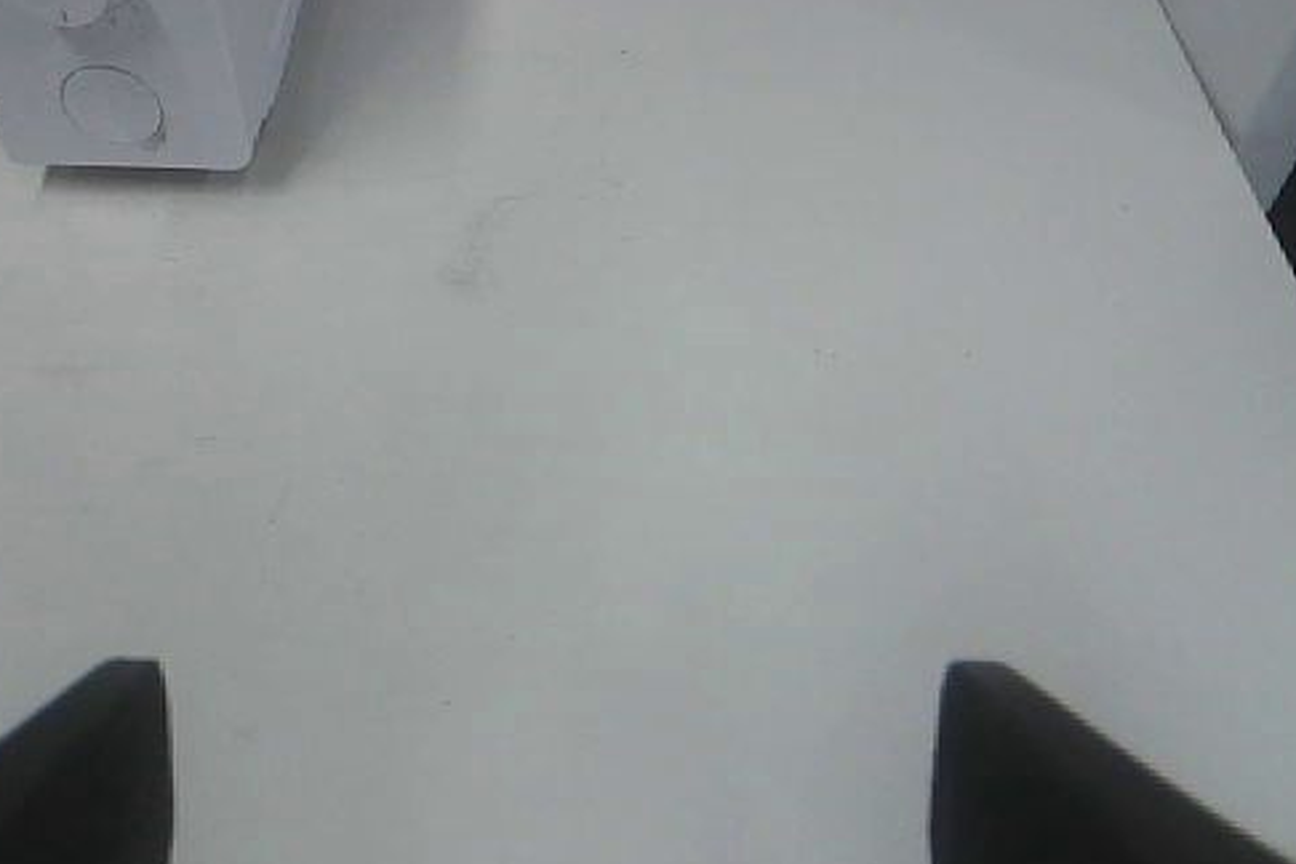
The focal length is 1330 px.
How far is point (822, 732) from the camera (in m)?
0.38
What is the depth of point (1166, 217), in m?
0.53
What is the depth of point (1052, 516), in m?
0.43
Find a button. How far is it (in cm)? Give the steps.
Location: (110, 102)
Edges: (63, 98), (161, 112)
Size in pixels = √((161 - 63)² + (112 - 98)²) = 99 px
Actual size ≈ 3.5 cm
Depth = focal length · actual size / size in pixels = 1330 · 3.5 / 99 = 47.0 cm
